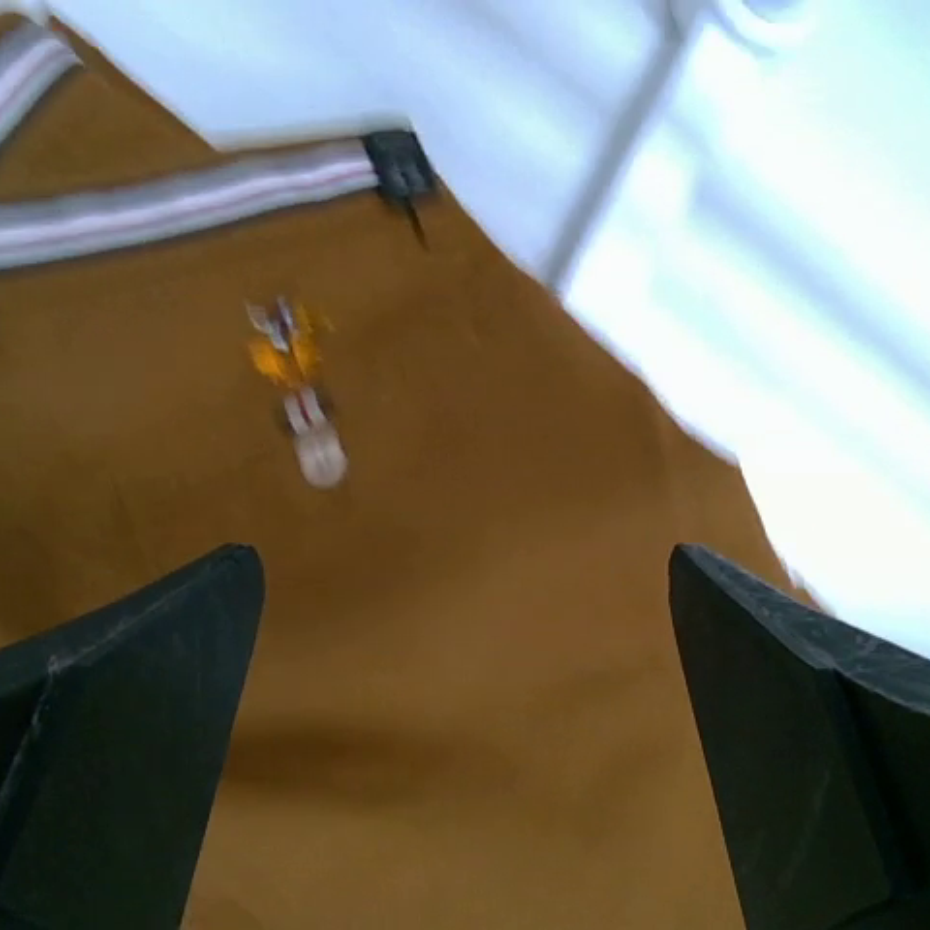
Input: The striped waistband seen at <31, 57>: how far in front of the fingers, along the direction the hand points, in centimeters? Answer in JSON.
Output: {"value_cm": 20.9}
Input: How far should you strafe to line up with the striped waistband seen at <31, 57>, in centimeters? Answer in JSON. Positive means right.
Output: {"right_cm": -16.0}
